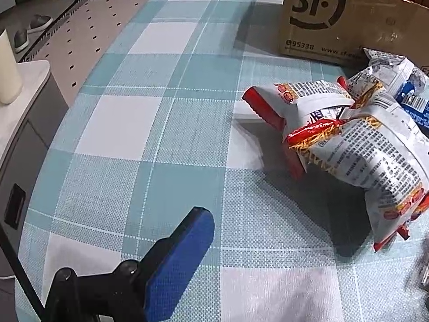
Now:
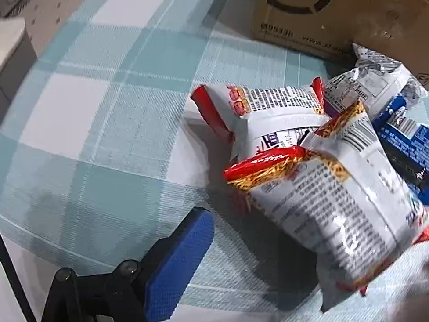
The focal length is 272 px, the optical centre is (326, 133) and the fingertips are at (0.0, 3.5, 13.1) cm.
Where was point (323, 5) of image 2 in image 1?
[335, 19]
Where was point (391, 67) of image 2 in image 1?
[398, 61]
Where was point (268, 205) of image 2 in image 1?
[324, 156]
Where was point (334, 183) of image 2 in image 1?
[371, 130]
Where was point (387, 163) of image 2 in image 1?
[406, 115]
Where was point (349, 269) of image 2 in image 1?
[393, 192]
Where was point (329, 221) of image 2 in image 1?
[373, 156]
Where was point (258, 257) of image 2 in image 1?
[313, 219]
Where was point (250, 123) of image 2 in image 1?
[299, 105]
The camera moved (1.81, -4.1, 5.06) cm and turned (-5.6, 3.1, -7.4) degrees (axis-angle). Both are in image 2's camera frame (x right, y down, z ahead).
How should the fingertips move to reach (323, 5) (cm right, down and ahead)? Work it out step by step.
In image 1: (335, 19)
Lens distortion: too large to triangulate
Depth ≈ 24.8 cm
Right of the camera ≈ -0.3 cm
Down from the camera ≈ -12.7 cm
Offset = (right, down, depth) − fingertips = (-0.3, -12.7, 24.8) − (0.0, 3.5, 13.1) = (-0.3, -16.2, 11.7) cm
Is that point where the fingertips would close? no
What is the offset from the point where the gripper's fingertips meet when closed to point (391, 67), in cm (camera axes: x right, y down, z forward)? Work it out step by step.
In image 1: (398, 61)
Lens distortion: small
Corrected for the turn = (398, 61) rotated by (5.6, -3.1, 7.4) degrees = (395, 42)
Shift in y = 42 − 67 = -25 px
Pixels from centre = 42 − 133 = -91 px
Depth = (focal length × move down − pixels from centre × move ahead) / shift = (272 × (-4.1) − (-91) × 5.06) / (-25) = (-1115.2 − (-460.46)) / (-25) = -654.74 / (-25) = 26.2 cm
Right of the camera ≈ 6.5 cm
Down from the camera ≈ -6.6 cm
Offset = (right, down, depth) − fingertips = (6.5, -6.6, 26.2) − (0.0, 3.5, 13.1) = (6.5, -10.1, 13.1) cm
Is that point where the fingertips would close? no
